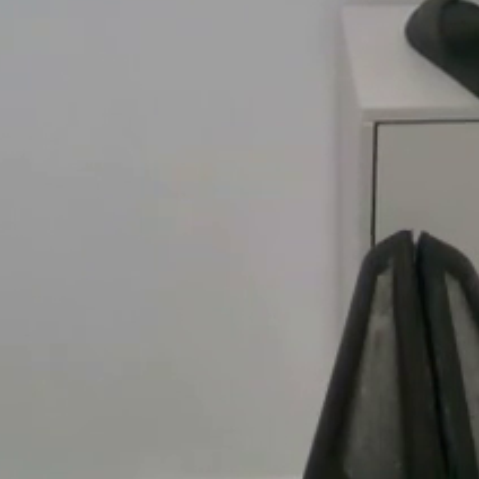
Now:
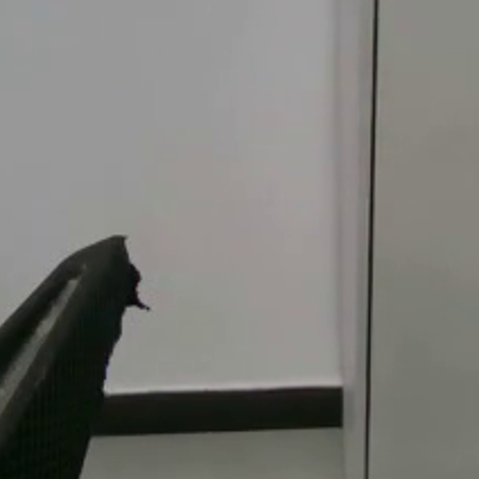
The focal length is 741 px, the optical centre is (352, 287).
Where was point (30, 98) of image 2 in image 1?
[69, 258]
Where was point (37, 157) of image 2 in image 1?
[74, 303]
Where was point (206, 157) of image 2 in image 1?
[223, 302]
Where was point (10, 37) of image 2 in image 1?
[53, 211]
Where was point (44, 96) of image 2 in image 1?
[81, 256]
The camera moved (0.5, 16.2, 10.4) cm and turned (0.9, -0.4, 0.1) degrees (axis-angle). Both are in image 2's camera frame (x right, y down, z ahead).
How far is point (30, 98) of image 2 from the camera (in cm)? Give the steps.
Match in image 1: (69, 258)
Lens distortion: small
Corrected for the turn = (69, 258) rotated by (-0.9, 0.4, -0.1) degrees = (75, 270)
Shift in y = 270 - 98 = 172 px
Pixels from centre = 270 - 287 = -17 px
Depth = (focal length · move down - pixels from centre · move ahead) / shift = (741 · 16.2 - (-17) · 10.4) / 172 = (12004.2 - (-176.8)) / 172 = 12181 / 172 = 70.8 cm
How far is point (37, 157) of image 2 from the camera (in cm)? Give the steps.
Match in image 1: (74, 303)
Lens distortion: small
Corrected for the turn = (74, 303) rotated by (-0.9, 0.4, -0.1) degrees = (80, 315)
Shift in y = 315 - 157 = 158 px
Pixels from centre = 315 - 287 = 28 px
Depth = (focal length · move down - pixels from centre · move ahead) / shift = (741 · 16.2 - 28 · 10.4) / 158 = (12004.2 - 291.2) / 158 = 11713 / 158 = 74.1 cm
